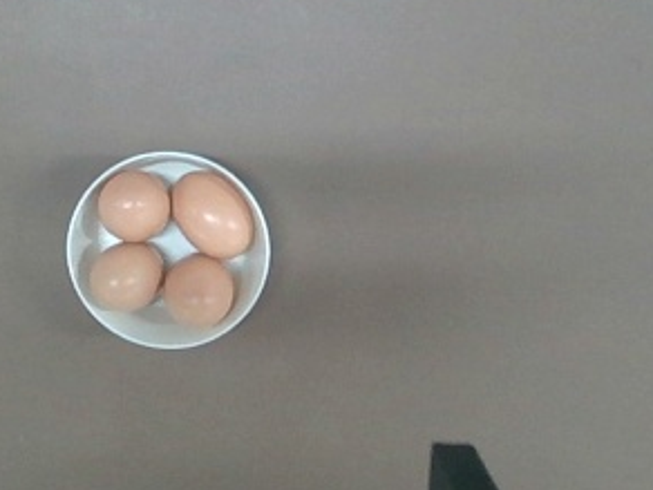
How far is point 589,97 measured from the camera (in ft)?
1.815

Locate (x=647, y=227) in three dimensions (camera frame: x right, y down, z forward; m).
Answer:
(0.204, -0.013, 0.578)

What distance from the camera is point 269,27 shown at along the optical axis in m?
0.523

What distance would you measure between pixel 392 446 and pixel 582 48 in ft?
0.936

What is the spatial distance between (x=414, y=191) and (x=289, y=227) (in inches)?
3.25

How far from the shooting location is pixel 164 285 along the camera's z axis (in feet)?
1.737

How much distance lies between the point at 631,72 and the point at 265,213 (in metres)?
0.246

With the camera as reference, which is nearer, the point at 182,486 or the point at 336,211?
the point at 336,211

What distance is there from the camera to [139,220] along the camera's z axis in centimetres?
49.3

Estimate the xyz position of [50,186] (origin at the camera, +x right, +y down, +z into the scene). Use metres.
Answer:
(-0.175, -0.036, 0.534)

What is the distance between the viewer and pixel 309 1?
52.1 centimetres

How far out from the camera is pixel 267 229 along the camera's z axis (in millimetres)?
554

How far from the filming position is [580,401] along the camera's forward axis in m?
0.603

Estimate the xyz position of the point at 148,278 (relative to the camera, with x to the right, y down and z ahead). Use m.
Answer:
(-0.105, 0.019, 0.506)

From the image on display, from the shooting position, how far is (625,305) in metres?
0.589

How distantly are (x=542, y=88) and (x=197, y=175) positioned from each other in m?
0.222

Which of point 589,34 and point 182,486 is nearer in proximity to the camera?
point 589,34

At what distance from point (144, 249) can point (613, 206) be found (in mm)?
298

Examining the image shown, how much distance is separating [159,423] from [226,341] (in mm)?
73

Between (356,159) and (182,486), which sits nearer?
(356,159)

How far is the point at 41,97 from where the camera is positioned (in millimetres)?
519
